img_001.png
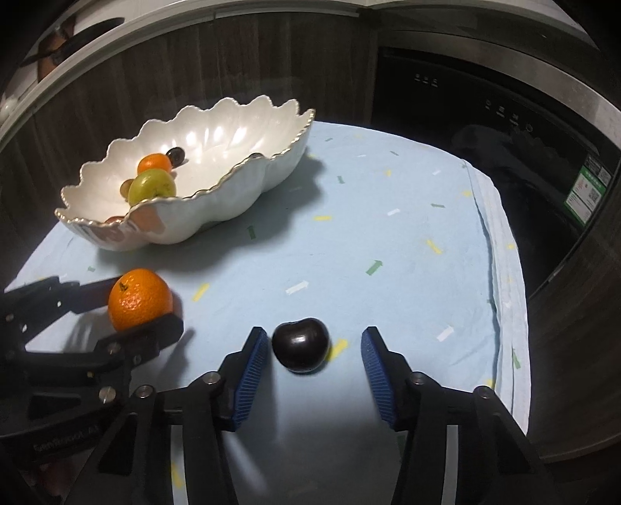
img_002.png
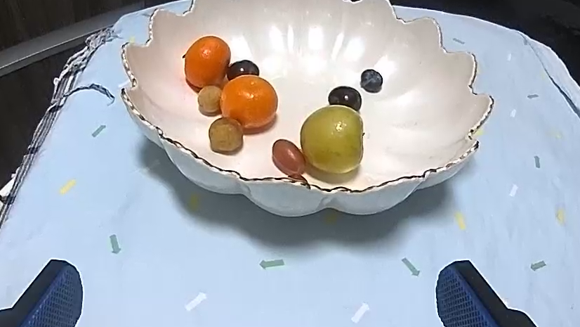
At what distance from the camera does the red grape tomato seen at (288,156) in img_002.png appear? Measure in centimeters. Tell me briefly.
About 30.4 cm.
